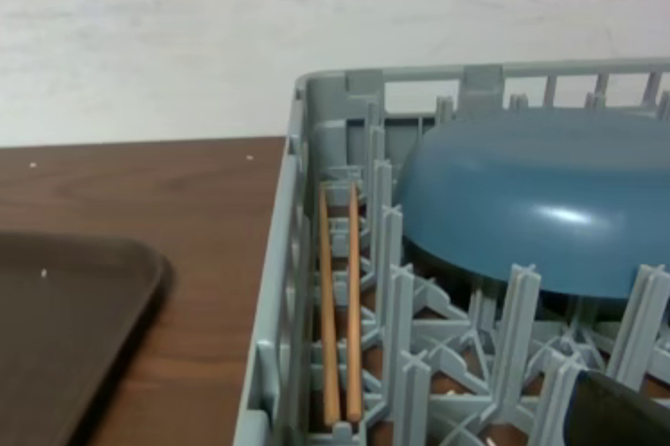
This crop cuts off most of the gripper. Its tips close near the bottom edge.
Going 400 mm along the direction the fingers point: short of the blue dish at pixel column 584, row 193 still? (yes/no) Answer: no
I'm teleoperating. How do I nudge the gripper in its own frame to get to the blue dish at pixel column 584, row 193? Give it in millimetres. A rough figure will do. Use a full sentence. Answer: It's 144 mm to the right, 32 mm down and 177 mm forward.
